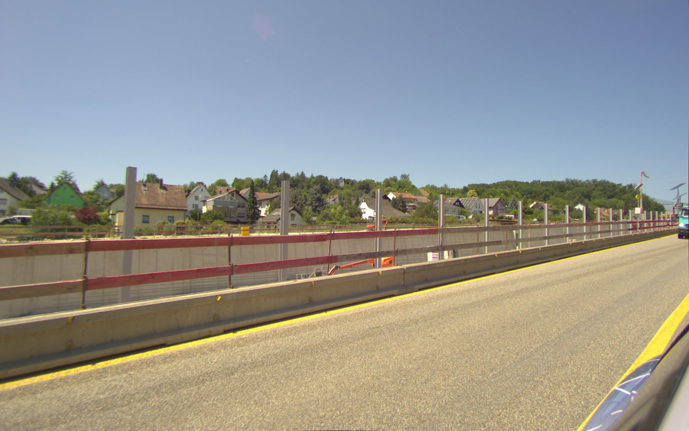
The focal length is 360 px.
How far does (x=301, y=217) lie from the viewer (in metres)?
74.9

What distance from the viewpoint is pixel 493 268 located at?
919cm

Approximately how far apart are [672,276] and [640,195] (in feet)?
68.7

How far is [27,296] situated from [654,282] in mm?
32593

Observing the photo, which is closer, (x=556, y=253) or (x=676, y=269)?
(x=676, y=269)

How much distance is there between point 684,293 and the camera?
6.72m

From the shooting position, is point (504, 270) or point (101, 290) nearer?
point (504, 270)

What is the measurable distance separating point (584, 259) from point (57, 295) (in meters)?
31.2

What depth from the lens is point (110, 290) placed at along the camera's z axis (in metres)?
27.1

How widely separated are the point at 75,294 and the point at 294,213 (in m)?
49.6

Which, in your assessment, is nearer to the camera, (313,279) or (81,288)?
(81,288)

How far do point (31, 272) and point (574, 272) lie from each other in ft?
103

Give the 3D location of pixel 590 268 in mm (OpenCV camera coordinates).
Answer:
(7043, 1534, 10007)

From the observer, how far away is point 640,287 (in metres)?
7.31

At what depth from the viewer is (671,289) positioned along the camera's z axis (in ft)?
23.7

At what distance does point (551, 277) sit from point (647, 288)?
1.75 m

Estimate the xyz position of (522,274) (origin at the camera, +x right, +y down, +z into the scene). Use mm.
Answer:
(4611, 1521, 8986)

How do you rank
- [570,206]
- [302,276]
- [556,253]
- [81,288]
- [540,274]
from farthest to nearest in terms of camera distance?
1. [302,276]
2. [570,206]
3. [81,288]
4. [556,253]
5. [540,274]

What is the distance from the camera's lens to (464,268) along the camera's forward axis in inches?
332

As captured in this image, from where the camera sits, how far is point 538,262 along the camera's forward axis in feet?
36.7

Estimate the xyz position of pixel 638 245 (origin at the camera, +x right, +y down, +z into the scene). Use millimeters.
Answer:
(14688, 1596, 17520)

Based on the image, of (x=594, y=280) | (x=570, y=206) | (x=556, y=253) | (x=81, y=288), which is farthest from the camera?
(x=570, y=206)

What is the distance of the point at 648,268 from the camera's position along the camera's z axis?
32.5 feet
